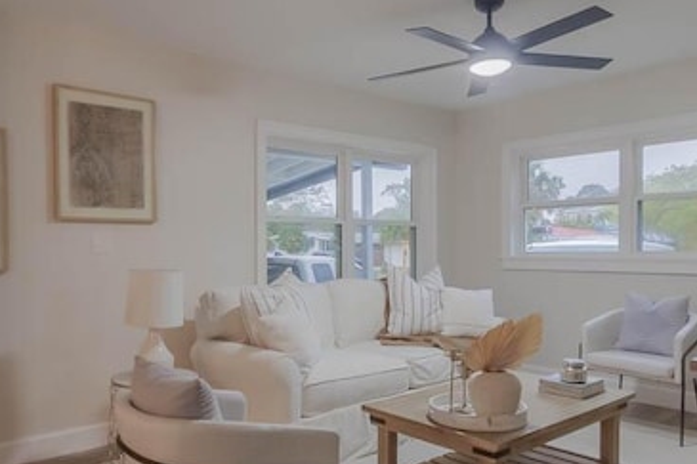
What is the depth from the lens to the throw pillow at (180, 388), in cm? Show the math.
Edge pixels: (129, 388), (221, 414)
Physical size across the view ≈ 27.7 cm
Apparent size = √((221 - 129)² + (414 - 388)²) = 96 px
Focal length ≈ 590 px
Distance from the camera = focal length × physical size / apparent size = 590 × 27.7 / 96 = 170.2 cm
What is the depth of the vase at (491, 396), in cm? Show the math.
Edge pixels: (467, 392), (522, 392)
Physical size across the view ≈ 22.3 cm
Apparent size = 522 - 467 = 55 px
Distance from the camera = focal length × physical size / apparent size = 590 × 22.3 / 55 = 239.2 cm
